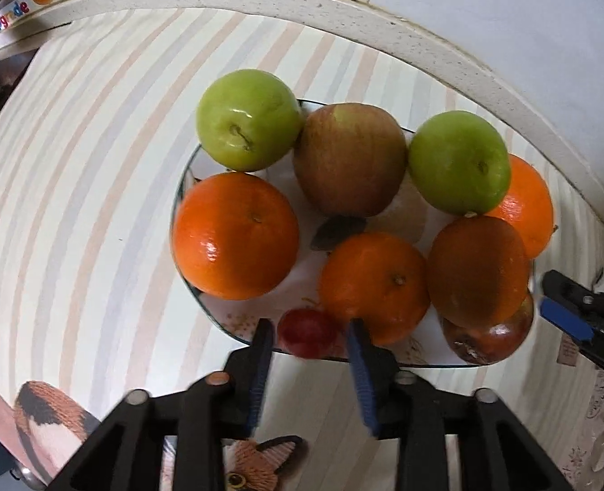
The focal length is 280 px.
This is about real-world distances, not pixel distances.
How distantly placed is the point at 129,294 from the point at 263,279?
107 mm

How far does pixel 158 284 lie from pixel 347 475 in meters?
0.198

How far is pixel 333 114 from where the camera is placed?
0.128 m

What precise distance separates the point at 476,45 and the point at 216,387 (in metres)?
0.332

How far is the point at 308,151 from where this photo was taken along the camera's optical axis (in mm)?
133

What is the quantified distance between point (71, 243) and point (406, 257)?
0.759ft

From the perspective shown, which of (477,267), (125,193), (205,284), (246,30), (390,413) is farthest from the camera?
(246,30)

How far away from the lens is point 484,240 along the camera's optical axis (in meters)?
0.097

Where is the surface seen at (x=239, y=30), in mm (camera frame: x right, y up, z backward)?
(-64, 217, -209)

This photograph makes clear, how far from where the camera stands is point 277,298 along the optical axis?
16.1cm

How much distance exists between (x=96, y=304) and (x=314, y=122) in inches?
7.34

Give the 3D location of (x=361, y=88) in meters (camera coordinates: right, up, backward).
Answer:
(0.052, 0.140, -0.213)

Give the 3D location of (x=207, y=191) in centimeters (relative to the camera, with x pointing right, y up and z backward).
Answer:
(-4.3, 2.4, -11.7)

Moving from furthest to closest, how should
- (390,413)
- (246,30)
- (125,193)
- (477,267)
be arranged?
1. (246,30)
2. (125,193)
3. (477,267)
4. (390,413)

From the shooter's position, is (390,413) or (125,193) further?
(125,193)

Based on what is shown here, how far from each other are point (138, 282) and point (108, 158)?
0.343 feet

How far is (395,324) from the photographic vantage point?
12.6 centimetres

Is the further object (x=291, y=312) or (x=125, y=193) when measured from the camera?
(x=125, y=193)

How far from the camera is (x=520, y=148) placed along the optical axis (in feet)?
0.769

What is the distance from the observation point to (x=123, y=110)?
7.08 inches

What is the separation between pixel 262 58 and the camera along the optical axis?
0.674 ft

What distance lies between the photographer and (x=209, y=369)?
0.519 ft

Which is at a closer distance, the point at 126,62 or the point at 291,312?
the point at 291,312
